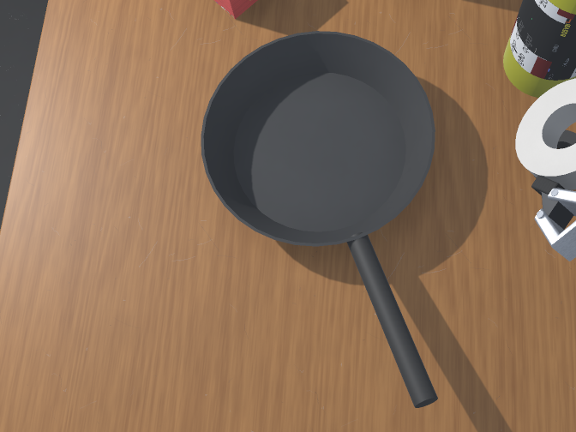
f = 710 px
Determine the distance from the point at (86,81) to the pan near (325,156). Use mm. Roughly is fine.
294
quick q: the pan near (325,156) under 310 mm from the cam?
Nope
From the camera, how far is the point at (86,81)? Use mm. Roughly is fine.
826
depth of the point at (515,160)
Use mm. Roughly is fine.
744
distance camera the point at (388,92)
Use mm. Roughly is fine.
769
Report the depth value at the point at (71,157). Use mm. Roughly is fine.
798
